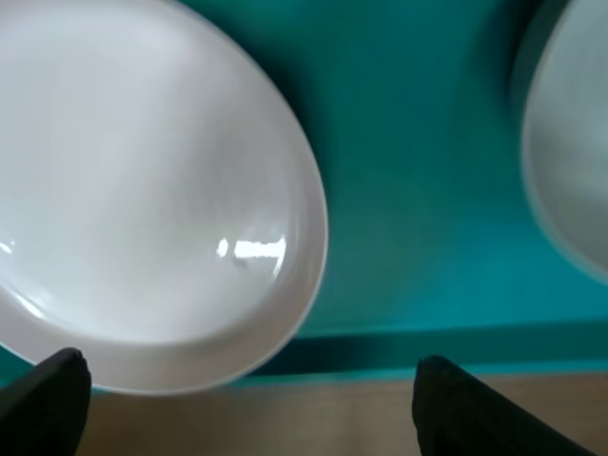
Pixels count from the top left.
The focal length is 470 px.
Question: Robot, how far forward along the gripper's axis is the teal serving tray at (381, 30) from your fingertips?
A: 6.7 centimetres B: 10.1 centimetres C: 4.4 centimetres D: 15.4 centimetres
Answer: B

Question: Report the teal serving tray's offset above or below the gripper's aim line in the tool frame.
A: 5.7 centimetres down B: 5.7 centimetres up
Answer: B

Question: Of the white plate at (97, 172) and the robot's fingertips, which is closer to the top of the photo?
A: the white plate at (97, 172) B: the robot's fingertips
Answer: A

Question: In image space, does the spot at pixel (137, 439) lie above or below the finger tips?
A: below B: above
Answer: A

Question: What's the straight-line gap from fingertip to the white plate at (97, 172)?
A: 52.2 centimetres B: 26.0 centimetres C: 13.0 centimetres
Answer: C

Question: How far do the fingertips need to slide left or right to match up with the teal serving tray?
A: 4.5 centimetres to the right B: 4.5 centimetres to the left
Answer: A

